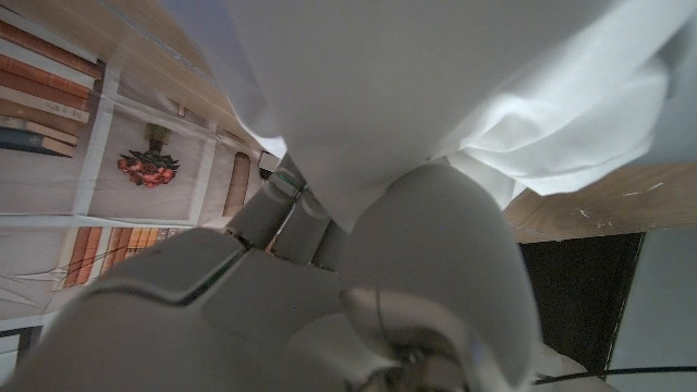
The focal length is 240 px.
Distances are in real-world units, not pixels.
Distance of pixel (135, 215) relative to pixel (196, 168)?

140 millimeters

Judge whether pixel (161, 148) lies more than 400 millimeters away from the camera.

Yep

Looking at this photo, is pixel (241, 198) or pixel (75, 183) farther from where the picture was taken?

Pixel (241, 198)

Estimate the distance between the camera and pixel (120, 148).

424 millimeters

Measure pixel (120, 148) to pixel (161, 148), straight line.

63 millimeters

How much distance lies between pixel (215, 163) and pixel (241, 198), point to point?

113 millimeters

